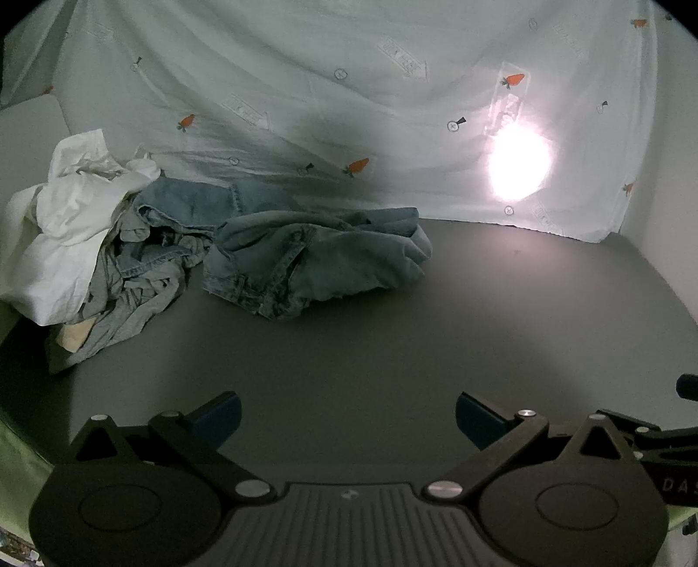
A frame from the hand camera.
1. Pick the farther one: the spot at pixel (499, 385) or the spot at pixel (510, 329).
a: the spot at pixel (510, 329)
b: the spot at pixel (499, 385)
a: the spot at pixel (510, 329)
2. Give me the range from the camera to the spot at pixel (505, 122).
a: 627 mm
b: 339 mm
a: 627 mm
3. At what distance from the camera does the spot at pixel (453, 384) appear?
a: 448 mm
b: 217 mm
a: 448 mm
